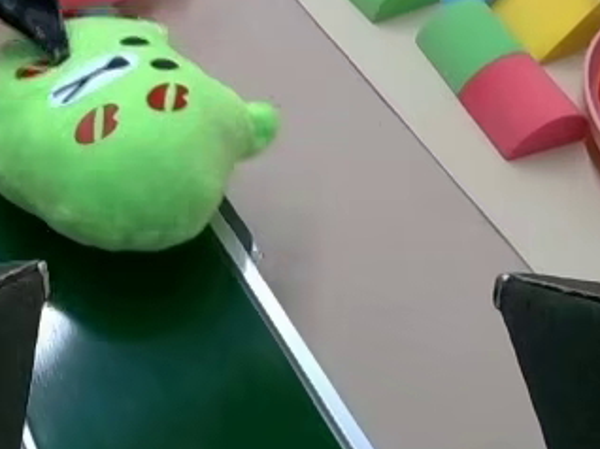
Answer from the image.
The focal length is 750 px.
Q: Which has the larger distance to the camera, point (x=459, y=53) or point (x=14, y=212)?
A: Point (x=459, y=53) is farther.
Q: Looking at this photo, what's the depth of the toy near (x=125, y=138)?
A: Roughly 0.231 metres from the viewpoint.
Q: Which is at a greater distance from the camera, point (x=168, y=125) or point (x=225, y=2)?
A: Point (x=225, y=2) sits farther back.
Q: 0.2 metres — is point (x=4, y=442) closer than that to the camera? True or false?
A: True
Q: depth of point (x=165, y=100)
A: I'd estimate 0.238 metres.
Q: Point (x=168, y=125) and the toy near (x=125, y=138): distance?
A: It comes to 0.015 metres.
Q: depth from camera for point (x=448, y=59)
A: I'd say 0.425 metres.
